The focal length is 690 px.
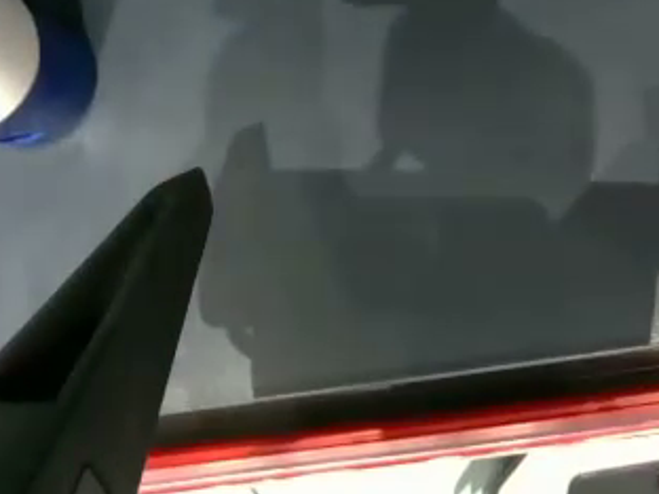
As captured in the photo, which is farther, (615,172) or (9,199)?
(9,199)

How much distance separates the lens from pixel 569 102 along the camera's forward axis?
15.1 centimetres

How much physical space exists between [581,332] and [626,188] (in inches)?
1.35

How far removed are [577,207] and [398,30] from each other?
0.058 meters

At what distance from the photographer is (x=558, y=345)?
15.1 centimetres

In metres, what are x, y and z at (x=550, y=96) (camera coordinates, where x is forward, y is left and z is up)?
(0.152, -0.051, 0.035)

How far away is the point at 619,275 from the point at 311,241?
0.071 m

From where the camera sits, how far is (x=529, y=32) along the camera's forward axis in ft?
0.501

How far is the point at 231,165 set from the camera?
0.537ft

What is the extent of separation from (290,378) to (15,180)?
80mm

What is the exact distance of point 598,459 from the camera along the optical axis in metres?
0.761

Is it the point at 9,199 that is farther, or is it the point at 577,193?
the point at 9,199

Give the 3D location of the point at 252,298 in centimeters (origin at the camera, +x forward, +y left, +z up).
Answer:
(16.2, 1.7, -1.2)

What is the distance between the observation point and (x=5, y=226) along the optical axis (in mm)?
173

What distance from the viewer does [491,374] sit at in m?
0.154

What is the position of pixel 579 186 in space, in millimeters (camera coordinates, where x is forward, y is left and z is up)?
(150, -57, 14)

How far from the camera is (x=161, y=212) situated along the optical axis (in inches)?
4.62

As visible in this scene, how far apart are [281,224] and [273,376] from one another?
3.5cm

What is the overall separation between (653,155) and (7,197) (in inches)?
5.92

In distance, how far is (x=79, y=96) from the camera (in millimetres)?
165
